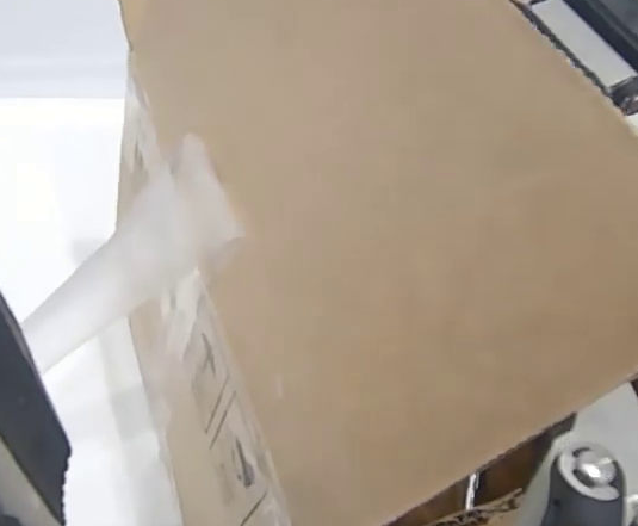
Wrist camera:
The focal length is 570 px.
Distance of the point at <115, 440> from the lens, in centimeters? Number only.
30.3
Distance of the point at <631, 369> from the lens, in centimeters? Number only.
7.8
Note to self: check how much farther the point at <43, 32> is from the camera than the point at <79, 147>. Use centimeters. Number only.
111.9
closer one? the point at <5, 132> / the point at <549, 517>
point at <549, 517>
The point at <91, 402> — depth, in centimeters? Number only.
31.3
